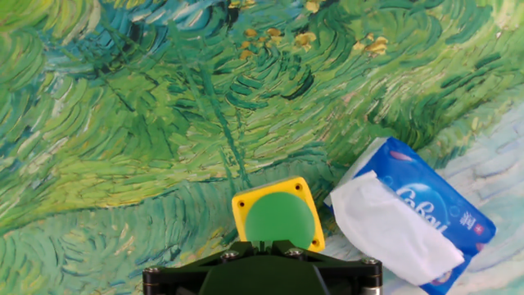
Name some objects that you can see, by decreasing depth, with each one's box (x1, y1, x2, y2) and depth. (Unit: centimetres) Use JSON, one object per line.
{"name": "blue tissue pack", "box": [341, 138, 496, 295], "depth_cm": 35.0}
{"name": "green yellow push button", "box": [233, 177, 325, 252], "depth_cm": 31.5}

